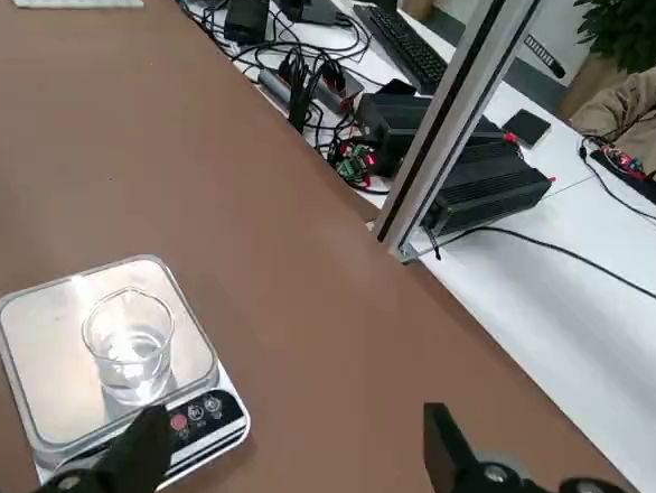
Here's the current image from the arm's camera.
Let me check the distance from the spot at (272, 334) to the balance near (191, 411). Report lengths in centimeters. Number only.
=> 11.6
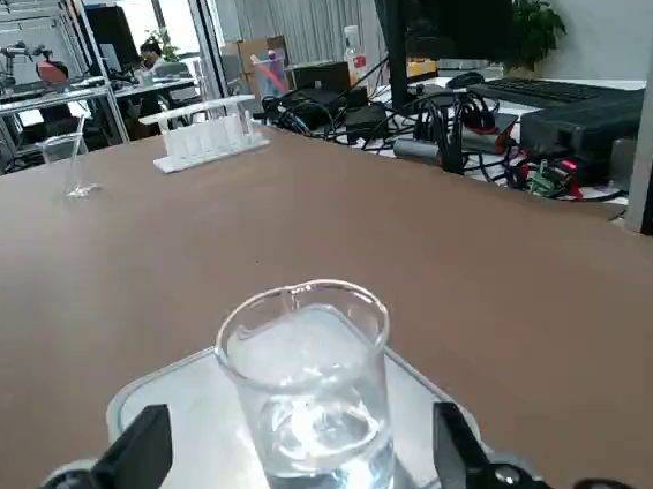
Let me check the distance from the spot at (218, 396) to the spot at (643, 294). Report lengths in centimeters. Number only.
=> 29.0
